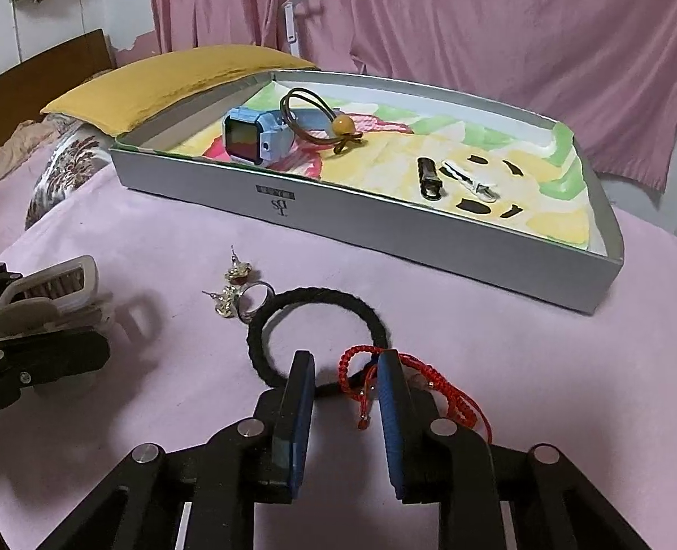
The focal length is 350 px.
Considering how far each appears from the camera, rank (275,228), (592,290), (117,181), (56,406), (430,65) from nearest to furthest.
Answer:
(56,406)
(592,290)
(275,228)
(117,181)
(430,65)

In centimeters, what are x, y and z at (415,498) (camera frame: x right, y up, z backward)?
(1.7, -5.0, -6.5)

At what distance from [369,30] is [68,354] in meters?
1.419

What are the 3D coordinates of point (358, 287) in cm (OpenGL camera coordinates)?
(1.0, -0.6, -16.7)

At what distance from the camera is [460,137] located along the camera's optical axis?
0.967 ft

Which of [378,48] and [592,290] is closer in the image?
[592,290]

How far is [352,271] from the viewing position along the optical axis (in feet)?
0.571

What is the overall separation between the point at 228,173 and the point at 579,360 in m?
0.207

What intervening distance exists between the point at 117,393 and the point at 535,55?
133.4cm

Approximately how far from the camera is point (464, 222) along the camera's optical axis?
0.474 feet

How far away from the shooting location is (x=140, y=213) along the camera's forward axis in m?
0.216

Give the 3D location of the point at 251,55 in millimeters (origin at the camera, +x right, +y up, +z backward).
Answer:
(-215, 538, -710)

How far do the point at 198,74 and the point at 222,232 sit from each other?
1.875 ft

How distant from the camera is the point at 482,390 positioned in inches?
5.04

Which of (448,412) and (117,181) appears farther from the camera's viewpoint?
(117,181)

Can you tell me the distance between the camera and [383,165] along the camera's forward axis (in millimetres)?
247

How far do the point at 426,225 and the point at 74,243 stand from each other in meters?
0.235

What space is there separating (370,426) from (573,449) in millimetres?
87

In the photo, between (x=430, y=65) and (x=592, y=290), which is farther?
(x=430, y=65)

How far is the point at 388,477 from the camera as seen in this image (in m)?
0.106

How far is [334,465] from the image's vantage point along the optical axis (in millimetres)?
110

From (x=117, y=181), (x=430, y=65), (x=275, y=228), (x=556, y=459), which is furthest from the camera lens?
(x=430, y=65)

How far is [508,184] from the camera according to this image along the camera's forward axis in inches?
9.28
